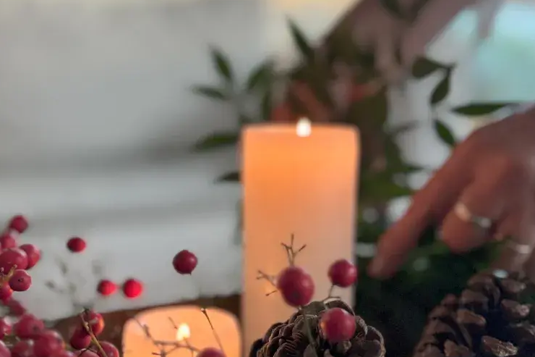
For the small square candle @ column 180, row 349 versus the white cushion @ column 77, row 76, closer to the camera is the small square candle.
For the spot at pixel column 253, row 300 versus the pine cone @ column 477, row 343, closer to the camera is the pine cone @ column 477, row 343.
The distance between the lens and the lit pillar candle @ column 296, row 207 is twenty-nine inches.
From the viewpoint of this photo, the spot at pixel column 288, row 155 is twenty-nine inches away.
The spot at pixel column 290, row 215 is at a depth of twenty-nine inches.
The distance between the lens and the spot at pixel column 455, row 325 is twenty-five inches.
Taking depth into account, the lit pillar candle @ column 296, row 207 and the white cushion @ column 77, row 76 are forty-seven inches apart.
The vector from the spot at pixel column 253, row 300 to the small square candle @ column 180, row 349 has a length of three inches.
